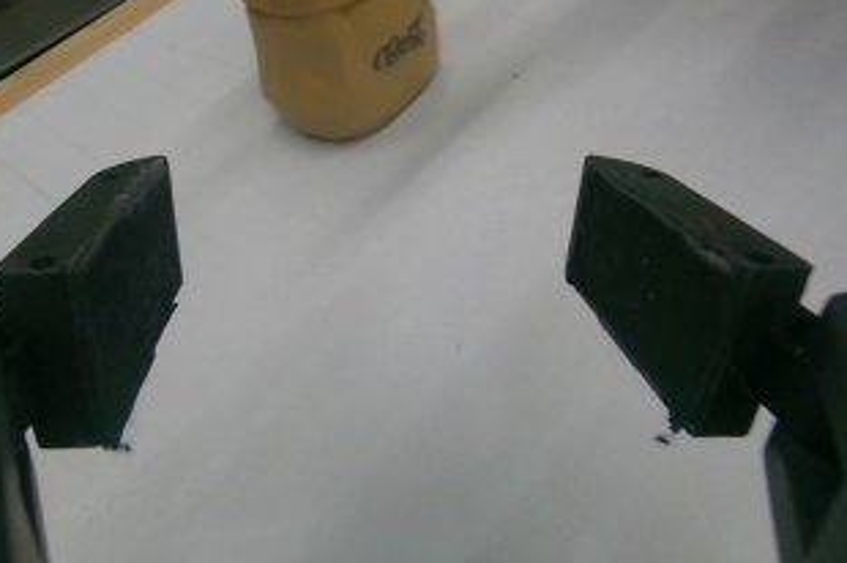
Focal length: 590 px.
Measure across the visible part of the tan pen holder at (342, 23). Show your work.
Actual size ~ 7.7 cm
Opposite edges: (256, 45), (433, 12)
Size in the image = sqrt((433 - 256)**2 + (45 - 12)**2) = 180 px
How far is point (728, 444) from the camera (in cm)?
14.6
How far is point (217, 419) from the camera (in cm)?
18.5
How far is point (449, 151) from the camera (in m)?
0.24
